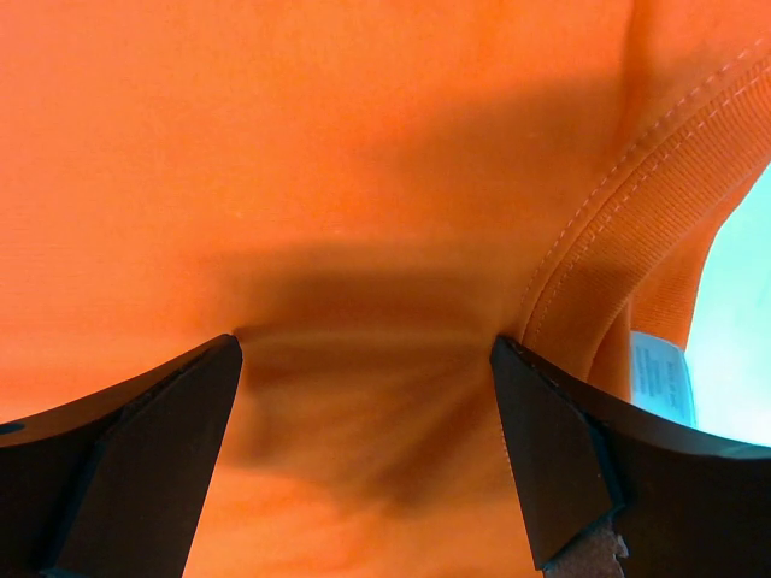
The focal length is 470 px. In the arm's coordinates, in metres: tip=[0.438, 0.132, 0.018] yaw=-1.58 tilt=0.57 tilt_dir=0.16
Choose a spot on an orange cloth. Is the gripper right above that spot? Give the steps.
Orange cloth: at (374, 187)
Where the gripper would land: (366, 348)
Gap right in the image ≈ 0.003 m
Gap up in the image ≈ 0.050 m
Image right, in the arm's axes = (cos(yaw), sin(yaw)) = (cos(-1.58), sin(-1.58)) = (-0.009, -1.000)
Image up, in the arm's axes = (-sin(yaw), cos(yaw)) = (1.000, -0.009)
Move = gap right · image right + gap up · image up = 0.003 · (-0.009, -1.000) + 0.050 · (1.000, -0.009) = (0.050, -0.003) m
Goal = tip + move = (0.438, 0.132) + (0.050, -0.003) = (0.488, 0.129) m
Length of the move = √(0.050² + (-0.003)²) = 0.050 m
Lined up (within 0.02 m)? 0.050 ≥ 0.02, so no
